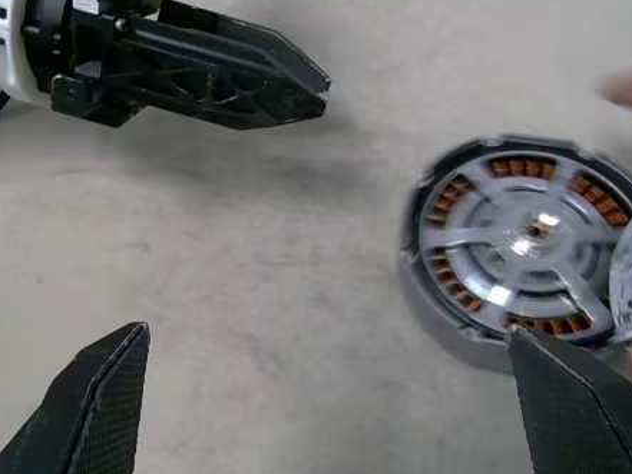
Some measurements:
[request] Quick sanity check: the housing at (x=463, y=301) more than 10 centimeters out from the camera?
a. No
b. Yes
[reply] b
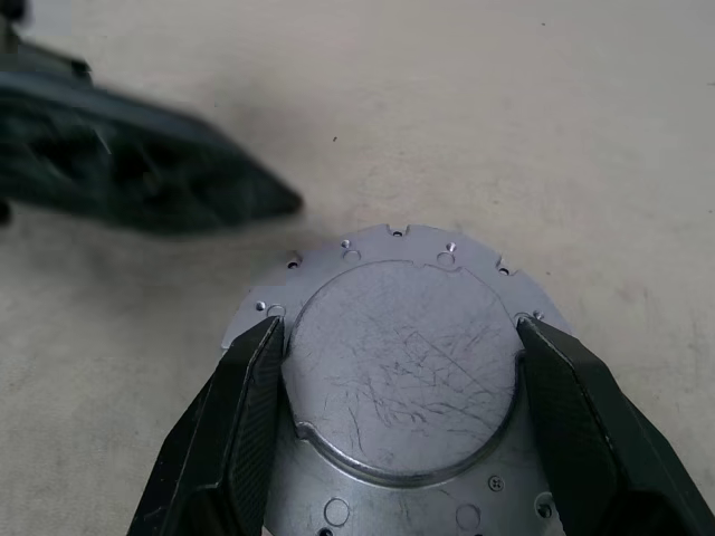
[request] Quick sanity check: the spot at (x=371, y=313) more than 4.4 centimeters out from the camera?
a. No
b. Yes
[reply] b
